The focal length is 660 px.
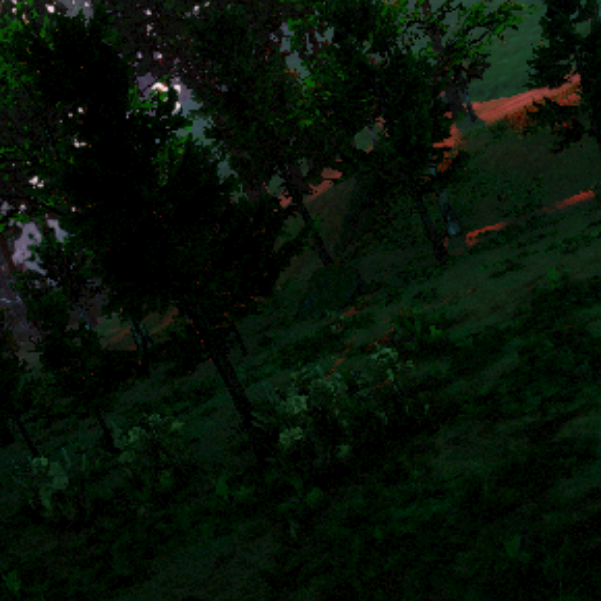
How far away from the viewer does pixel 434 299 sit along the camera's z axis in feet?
53.3

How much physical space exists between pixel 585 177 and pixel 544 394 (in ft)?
73.8

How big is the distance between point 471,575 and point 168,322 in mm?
38379

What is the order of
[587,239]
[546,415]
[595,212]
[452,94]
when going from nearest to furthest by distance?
[546,415]
[587,239]
[595,212]
[452,94]

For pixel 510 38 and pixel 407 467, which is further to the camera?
pixel 510 38

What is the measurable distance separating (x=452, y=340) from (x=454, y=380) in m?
2.29

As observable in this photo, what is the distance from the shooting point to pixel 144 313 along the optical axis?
9159mm

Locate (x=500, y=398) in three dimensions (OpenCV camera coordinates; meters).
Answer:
(2.28, 1.16, 7.40)

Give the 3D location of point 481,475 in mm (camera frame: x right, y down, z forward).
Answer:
(1596, 1560, 5632)

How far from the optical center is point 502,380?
779 cm

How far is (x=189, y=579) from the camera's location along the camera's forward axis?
618 cm

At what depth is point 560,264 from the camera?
1375 centimetres

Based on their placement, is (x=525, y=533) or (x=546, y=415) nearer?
(x=525, y=533)

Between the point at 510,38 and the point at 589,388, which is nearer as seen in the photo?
the point at 589,388

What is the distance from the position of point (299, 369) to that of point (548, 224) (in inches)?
550

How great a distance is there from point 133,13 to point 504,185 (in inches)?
1496

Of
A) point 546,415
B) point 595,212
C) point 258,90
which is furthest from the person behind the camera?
point 258,90

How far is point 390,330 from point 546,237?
21.5 feet

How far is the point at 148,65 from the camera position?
5981cm

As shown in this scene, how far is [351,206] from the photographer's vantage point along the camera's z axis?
38.2 meters

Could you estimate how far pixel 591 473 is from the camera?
194 inches

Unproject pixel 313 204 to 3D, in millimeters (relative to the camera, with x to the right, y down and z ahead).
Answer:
(940, -5766, 43113)

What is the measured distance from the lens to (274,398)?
8.24 meters
